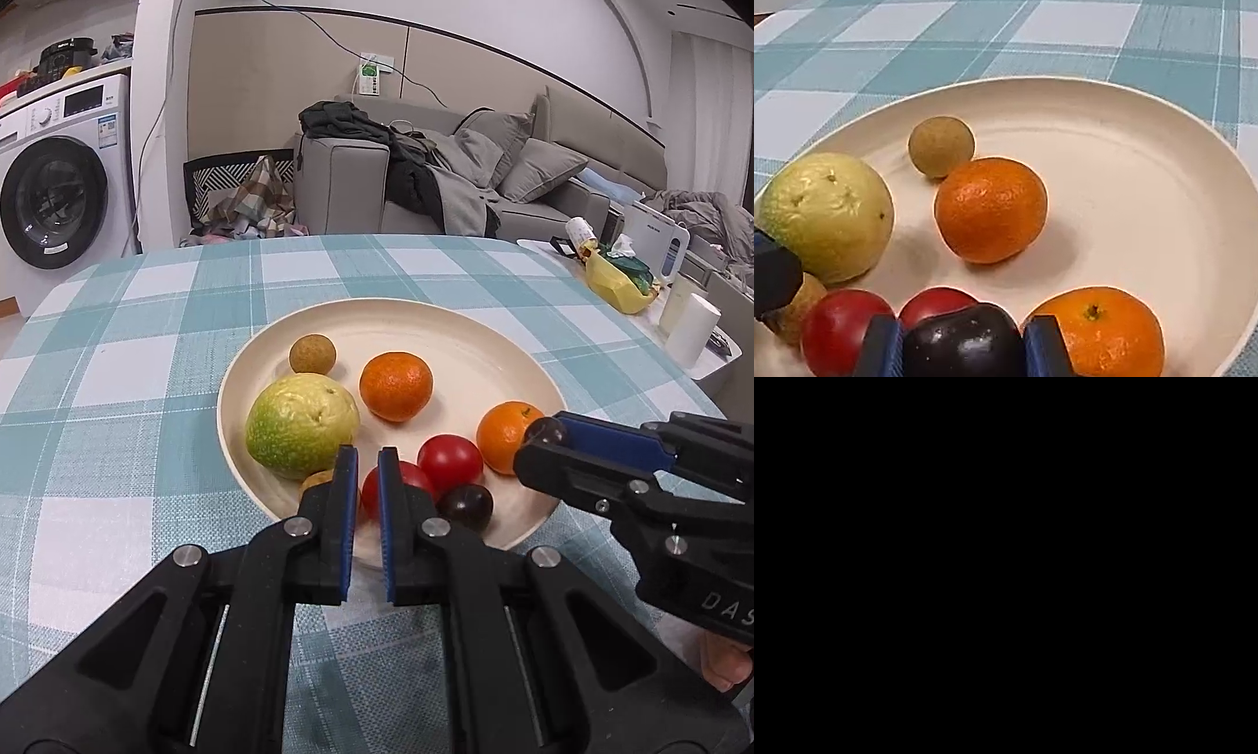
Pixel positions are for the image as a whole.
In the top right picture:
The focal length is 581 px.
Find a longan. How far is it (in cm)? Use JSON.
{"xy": [939, 146], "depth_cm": 24.1}
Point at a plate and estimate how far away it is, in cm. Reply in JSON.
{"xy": [1217, 192], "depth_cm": 19.8}
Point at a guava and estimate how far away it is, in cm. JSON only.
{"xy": [827, 215], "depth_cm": 18.9}
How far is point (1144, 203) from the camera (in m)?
0.217
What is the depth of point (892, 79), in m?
0.358
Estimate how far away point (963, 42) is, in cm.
38.4
